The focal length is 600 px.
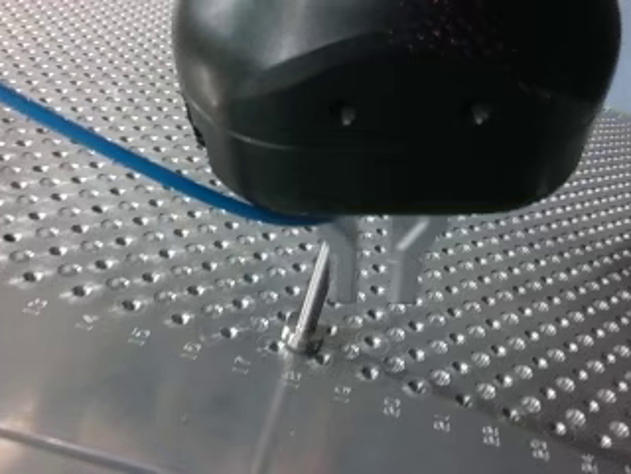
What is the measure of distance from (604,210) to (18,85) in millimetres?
425

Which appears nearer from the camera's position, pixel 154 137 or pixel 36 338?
pixel 36 338

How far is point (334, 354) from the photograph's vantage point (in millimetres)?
251

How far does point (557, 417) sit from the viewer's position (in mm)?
251

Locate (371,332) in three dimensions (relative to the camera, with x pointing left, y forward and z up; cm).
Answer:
(-2.5, 26.8, -4.3)

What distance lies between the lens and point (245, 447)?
0.202 m

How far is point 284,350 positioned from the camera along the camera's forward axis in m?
0.247

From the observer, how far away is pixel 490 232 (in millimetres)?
380

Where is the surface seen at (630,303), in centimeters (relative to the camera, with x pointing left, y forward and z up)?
(-18.5, 34.9, -3.9)

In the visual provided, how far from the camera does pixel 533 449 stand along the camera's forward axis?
23.3cm

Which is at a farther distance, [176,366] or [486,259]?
[486,259]

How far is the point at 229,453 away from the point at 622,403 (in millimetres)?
182

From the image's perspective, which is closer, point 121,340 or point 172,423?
point 172,423

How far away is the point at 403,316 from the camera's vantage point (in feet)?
0.932

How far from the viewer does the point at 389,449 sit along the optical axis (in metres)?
0.216

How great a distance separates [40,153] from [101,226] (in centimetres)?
7.1

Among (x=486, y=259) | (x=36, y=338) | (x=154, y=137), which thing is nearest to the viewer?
(x=36, y=338)

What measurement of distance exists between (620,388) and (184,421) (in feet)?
0.675

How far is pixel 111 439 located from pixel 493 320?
19.0 cm

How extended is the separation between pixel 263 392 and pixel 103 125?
0.220 metres

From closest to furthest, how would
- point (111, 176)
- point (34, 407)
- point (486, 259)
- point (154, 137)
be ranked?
point (34, 407) → point (111, 176) → point (486, 259) → point (154, 137)

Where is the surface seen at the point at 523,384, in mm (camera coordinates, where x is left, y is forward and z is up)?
(-93, 264, -65)

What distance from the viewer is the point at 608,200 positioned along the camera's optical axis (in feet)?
1.593
